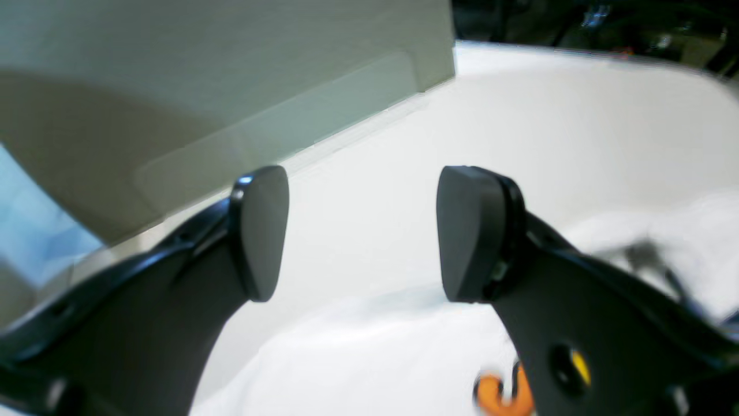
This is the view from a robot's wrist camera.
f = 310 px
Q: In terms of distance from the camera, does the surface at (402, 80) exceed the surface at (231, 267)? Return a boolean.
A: True
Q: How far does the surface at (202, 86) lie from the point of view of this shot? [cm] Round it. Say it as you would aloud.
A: Fifty-one centimetres
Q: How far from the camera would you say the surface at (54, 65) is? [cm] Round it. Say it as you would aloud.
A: Forty-one centimetres
